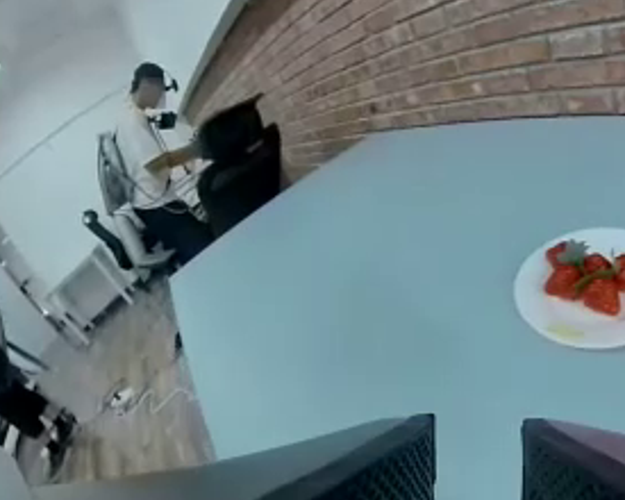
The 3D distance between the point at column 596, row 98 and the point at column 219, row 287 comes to 81.4 cm.
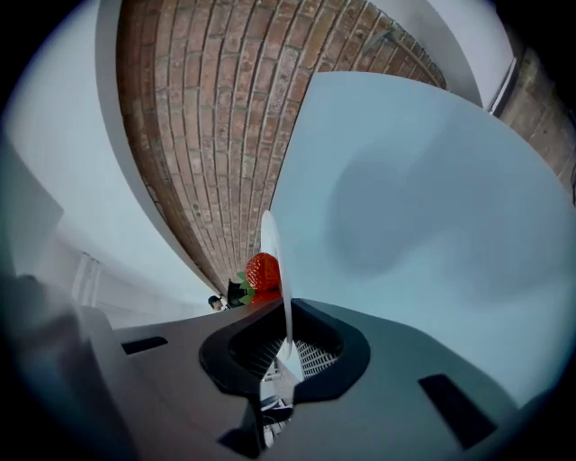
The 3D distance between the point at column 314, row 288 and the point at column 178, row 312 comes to 403.4 cm.
